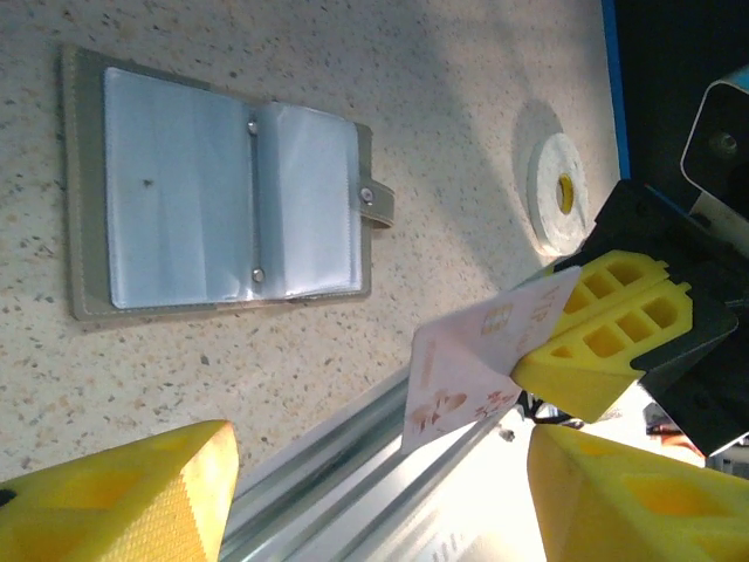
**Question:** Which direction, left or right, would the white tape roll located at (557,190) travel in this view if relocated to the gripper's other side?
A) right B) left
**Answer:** B

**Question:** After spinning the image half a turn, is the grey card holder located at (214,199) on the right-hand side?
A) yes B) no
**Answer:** A

